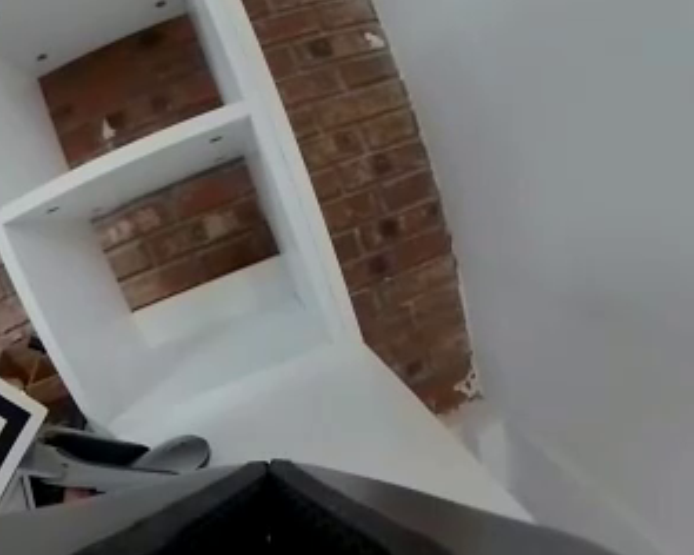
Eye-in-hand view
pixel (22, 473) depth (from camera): 10.4 cm
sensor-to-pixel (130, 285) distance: 55.3 cm
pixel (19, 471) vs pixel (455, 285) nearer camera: pixel (19, 471)
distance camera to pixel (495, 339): 68.8 cm
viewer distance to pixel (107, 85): 47.7 cm
